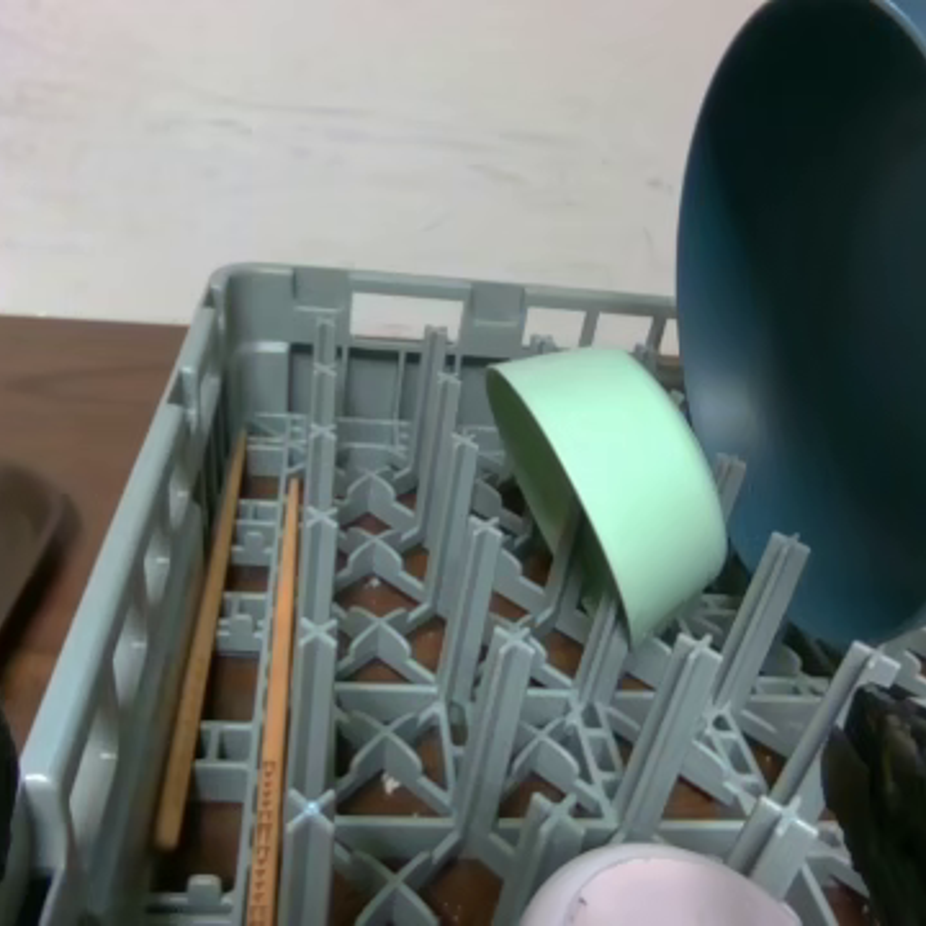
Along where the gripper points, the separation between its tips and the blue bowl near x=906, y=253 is 20.0 centimetres.
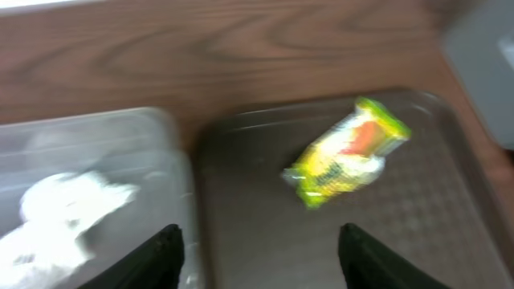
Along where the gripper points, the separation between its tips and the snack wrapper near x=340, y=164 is 15.3 centimetres.
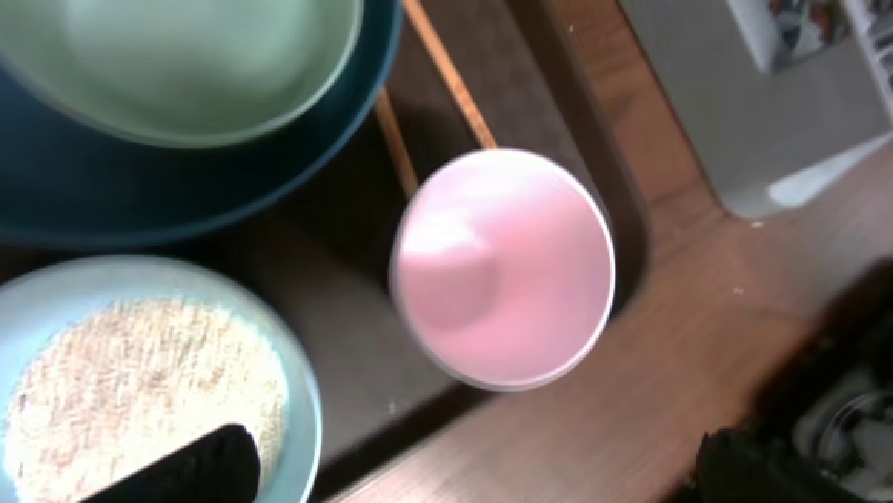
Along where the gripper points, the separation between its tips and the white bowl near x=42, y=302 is 6.3 centimetres.
